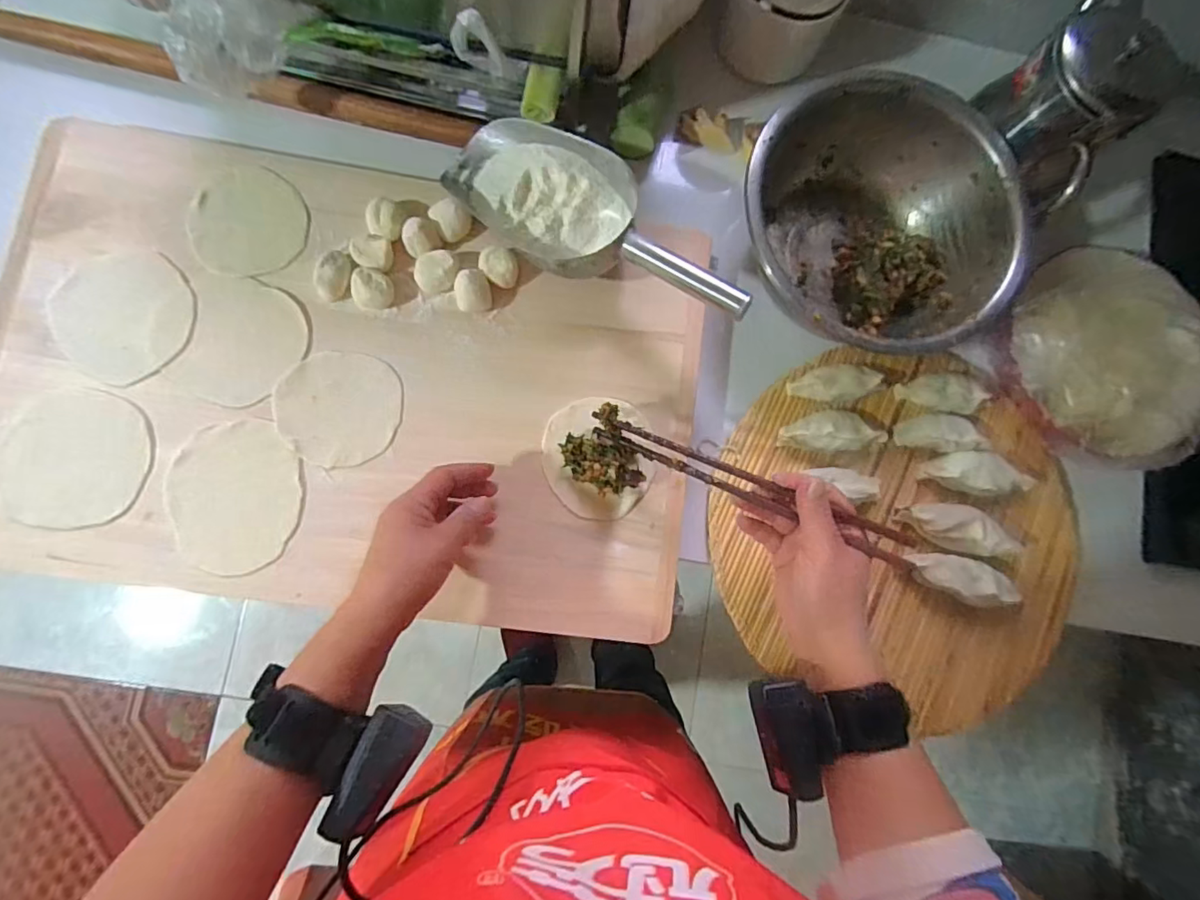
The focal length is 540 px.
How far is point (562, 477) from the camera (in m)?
0.423
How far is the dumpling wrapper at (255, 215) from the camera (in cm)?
45.3
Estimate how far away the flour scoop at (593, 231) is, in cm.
44.1
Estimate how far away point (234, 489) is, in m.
0.425
